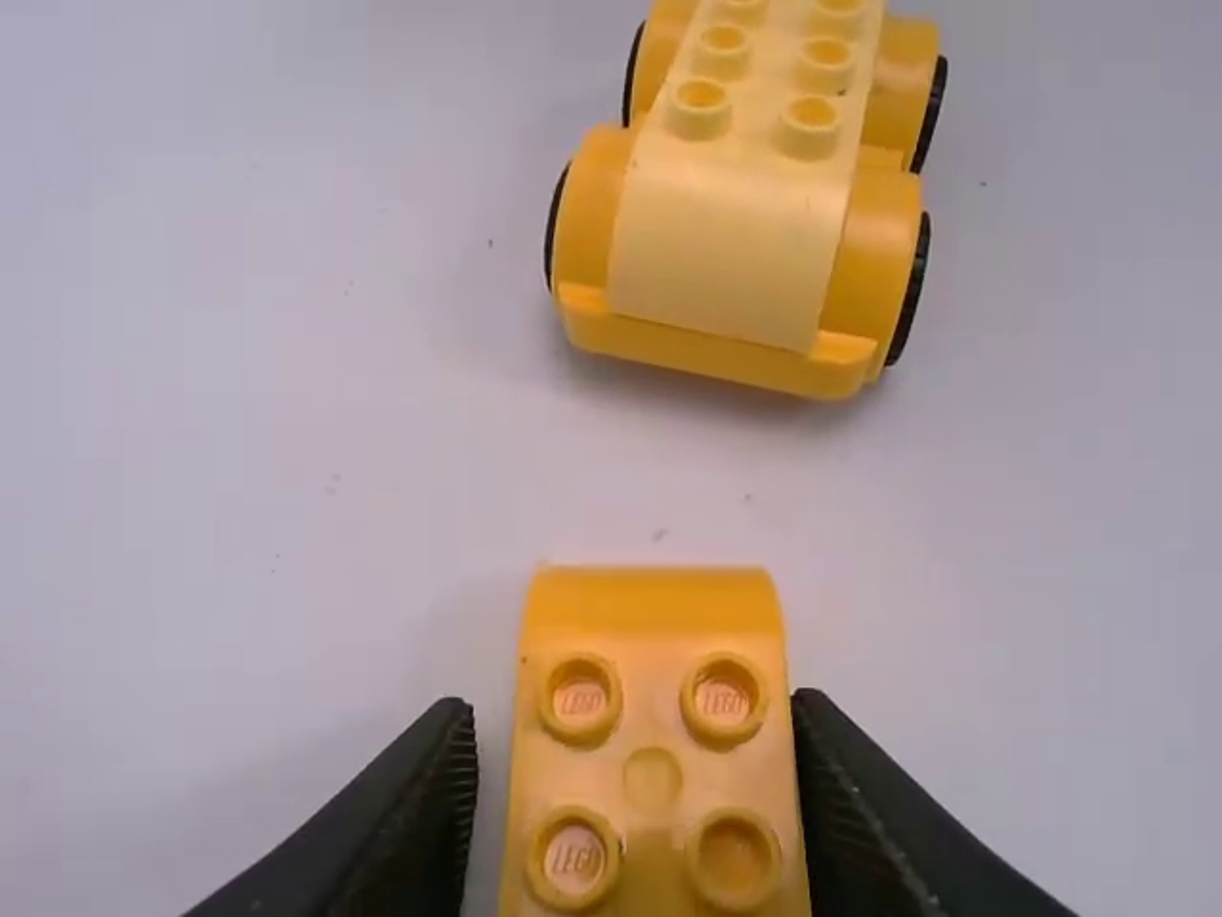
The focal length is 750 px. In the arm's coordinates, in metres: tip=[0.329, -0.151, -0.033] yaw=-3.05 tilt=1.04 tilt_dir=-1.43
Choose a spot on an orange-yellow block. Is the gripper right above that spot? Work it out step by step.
Orange-yellow block: pixel (653, 780)
Where the gripper would land: (631, 736)
Gap right in the image: about 0.003 m
Gap up in the image: about -0.007 m
Image right, in the arm's axes = (cos(yaw), sin(yaw)) = (cos(-3.05), sin(-3.05)) = (-0.996, -0.091)
Image up, in the arm's axes = (-sin(yaw), cos(yaw)) = (0.091, -0.996)
Move = gap right * image right + gap up * image up = 0.003 * (-0.996, -0.091) + (-0.007) * (0.091, -0.996) = (-0.004, 0.007) m
New position = tip + move = (0.329, -0.151) + (-0.004, 0.007) = (0.325, -0.144) m
Length of the move = sqrt((-0.004)^2 + 0.007^2) = 0.008 m
Lined up (within 0.02 m)? 0.008 < 0.02, so yes
